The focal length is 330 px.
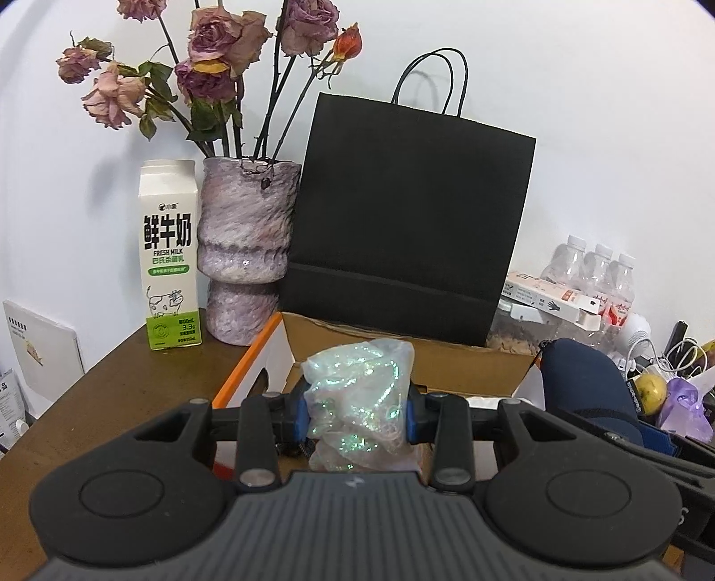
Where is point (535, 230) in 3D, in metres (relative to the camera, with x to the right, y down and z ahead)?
(0.277, -0.105, 0.460)

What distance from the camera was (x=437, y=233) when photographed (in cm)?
35.9

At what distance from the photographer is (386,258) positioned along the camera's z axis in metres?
0.38

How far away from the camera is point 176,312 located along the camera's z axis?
0.37 metres

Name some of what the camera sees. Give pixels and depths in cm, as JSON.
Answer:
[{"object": "blue case", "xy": [581, 379], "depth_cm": 15.4}, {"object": "milk carton", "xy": [167, 259], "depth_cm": 34.4}, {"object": "black paper bag", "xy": [402, 232], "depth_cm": 36.3}, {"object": "crumpled iridescent plastic bag", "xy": [357, 393], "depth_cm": 11.3}, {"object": "orange cardboard box", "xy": [250, 364], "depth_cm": 28.4}]

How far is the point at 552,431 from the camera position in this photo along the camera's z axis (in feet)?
0.25

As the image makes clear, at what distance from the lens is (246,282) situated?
38.0 cm

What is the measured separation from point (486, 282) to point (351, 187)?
7.44 inches

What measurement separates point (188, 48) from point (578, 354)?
390mm

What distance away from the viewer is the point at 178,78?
0.23 m

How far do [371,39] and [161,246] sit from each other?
0.40 metres

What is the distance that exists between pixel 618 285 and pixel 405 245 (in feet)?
1.32

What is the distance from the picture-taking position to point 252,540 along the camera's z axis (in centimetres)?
4.1

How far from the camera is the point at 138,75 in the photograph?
0.24m

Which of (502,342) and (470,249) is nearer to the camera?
(470,249)

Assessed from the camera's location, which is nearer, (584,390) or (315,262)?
(584,390)

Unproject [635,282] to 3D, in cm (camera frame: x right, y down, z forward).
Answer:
(52.6, -3.0, 46.7)

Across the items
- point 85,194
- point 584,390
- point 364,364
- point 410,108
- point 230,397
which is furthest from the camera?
point 85,194
